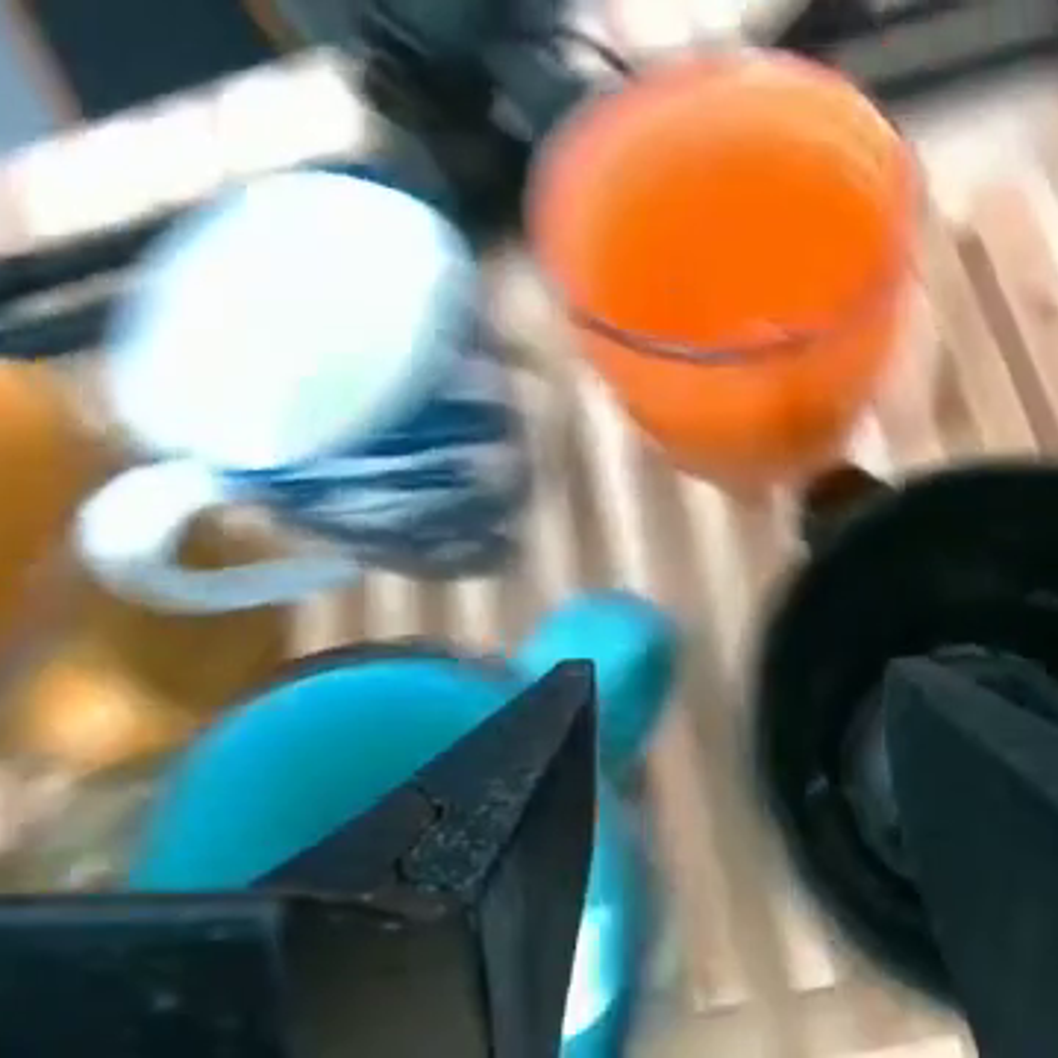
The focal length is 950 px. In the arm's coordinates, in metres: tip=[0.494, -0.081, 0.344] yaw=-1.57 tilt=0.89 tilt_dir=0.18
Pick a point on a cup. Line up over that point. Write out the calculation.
Cup: at (727, 177)
Going straight down, the gripper lands at: (826, 917)
Gap right in the picture ≈ -0.003 m
Gap up in the picture ≈ 0.136 m
Picture right, in the arm's axes = (cos(yaw), sin(yaw)) = (cos(-1.57), sin(-1.57)) = (0.001, -1.000)
Picture up, in the arm's axes = (-sin(yaw), cos(yaw)) = (1.000, 0.001)
Move = gap right × picture right + gap up × picture up = -0.003 × (0.001, -1.000) + 0.136 × (1.000, 0.001) = (0.136, 0.003) m
Goal = tip + move = (0.494, -0.081) + (0.136, 0.003) = (0.630, -0.078) m
Distance to move = √(0.136² + 0.003²) = 0.136 m
Lined up to begin with (within 0.02 m)? 0.136 ≥ 0.02, so no
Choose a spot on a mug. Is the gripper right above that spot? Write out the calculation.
Mug: at (304, 368)
Going straight down, the gripper lands at: (826, 917)
Gap right in the picture ≈ -0.095 m
Gap up in the picture ≈ 0.094 m
Picture right, in the arm's axes = (cos(yaw), sin(yaw)) = (cos(-1.57), sin(-1.57)) = (0.001, -1.000)
Picture up, in the arm's axes = (-sin(yaw), cos(yaw)) = (1.000, 0.001)
Move = gap right × picture right + gap up × picture up = -0.095 × (0.001, -1.000) + 0.094 × (1.000, 0.001) = (0.094, 0.095) m
Goal = tip + move = (0.494, -0.081) + (0.094, 0.095) = (0.588, 0.014) m
Distance to move = √(0.094² + 0.095²) = 0.134 m
Lined up (within 0.02 m)? 0.134 ≥ 0.02, so no
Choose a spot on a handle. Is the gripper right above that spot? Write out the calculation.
Handle: at (133, 518)
Going straight down, the gripper lands at: (826, 917)
Gap right in the picture ≈ -0.139 m
Gap up in the picture ≈ 0.070 m
Picture right, in the arm's axes = (cos(yaw), sin(yaw)) = (cos(-1.57), sin(-1.57)) = (0.001, -1.000)
Picture up, in the arm's axes = (-sin(yaw), cos(yaw)) = (1.000, 0.001)
Move = gap right × picture right + gap up × picture up = -0.139 × (0.001, -1.000) + 0.070 × (1.000, 0.001) = (0.070, 0.139) m
Goal = tip + move = (0.494, -0.081) + (0.070, 0.139) = (0.564, 0.058) m
Distance to move = √(0.070² + 0.139²) = 0.156 m
Lined up (within 0.02 m)? 0.156 ≥ 0.02, so no
